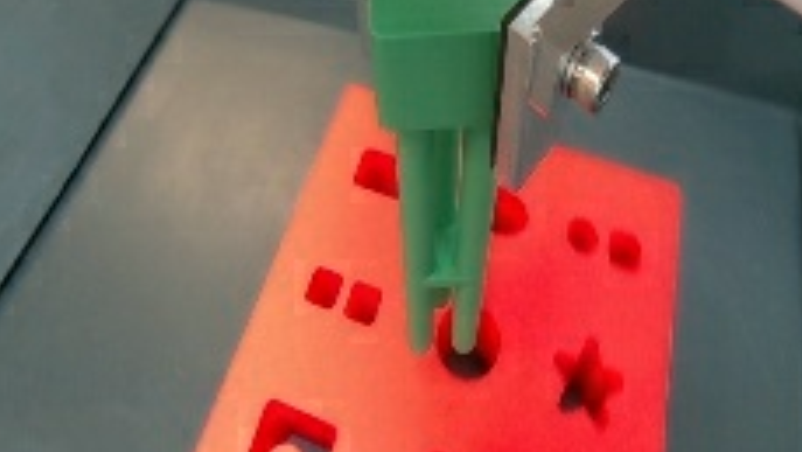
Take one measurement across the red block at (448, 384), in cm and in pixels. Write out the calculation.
Actual size ~ 22.8 cm
Edge pixels: (250, 326), (663, 447)
Size in the image = sqrt((663 - 250)**2 + (447 - 326)**2) = 430 px
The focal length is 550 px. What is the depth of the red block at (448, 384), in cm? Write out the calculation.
Distance from the camera = focal length * actual size / size in the image = 550 * 22.8 / 430 = 29.2 cm
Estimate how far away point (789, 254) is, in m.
0.38
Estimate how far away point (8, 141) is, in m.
0.39
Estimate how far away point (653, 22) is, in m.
0.42
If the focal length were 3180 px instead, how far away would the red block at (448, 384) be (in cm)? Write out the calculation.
Distance from the camera = focal length * actual size / size in the image = 3180 * 22.8 / 430 = 168.6 cm
